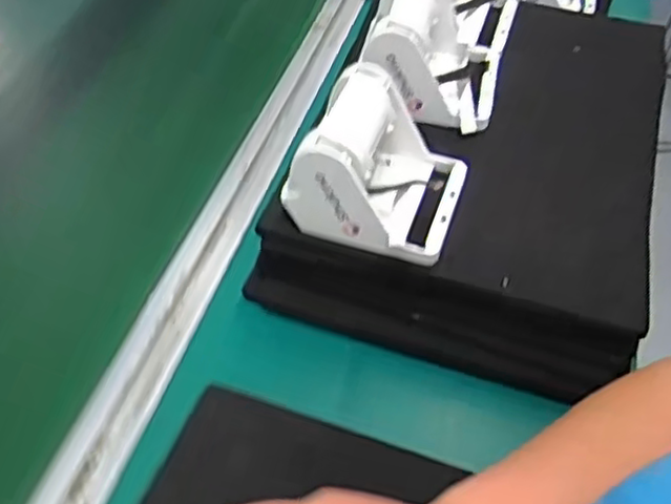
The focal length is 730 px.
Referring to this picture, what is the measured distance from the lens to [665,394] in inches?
15.66

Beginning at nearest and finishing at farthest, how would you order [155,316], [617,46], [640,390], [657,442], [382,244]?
[657,442]
[640,390]
[382,244]
[155,316]
[617,46]

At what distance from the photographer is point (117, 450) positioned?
0.45 meters

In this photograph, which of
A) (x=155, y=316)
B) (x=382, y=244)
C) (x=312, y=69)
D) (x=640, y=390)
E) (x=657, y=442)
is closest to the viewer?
(x=657, y=442)

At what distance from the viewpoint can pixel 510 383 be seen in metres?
0.48

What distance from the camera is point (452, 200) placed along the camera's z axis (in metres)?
0.49

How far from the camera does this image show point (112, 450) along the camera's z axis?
17.83 inches

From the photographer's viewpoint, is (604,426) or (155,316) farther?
(155,316)

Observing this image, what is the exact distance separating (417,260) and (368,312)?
0.06 m

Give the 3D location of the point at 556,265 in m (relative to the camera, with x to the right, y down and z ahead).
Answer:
(0.140, 0.008, 0.465)

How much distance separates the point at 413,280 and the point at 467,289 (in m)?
0.04

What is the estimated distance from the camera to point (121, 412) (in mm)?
483

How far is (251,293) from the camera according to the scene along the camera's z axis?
0.52 metres

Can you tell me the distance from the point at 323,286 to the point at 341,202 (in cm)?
7.1

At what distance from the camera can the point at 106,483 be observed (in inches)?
17.13

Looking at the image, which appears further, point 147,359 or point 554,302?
point 147,359

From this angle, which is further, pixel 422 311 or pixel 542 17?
pixel 542 17

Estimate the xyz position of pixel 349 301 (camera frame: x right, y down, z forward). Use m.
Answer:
(0.009, 0.034, 0.498)

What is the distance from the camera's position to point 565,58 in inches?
24.13

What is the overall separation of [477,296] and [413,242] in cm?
5.3

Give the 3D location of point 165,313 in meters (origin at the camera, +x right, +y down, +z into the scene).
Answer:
(-0.120, 0.043, 0.516)

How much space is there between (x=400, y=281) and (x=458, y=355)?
6.4 centimetres

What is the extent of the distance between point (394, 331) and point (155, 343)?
165mm
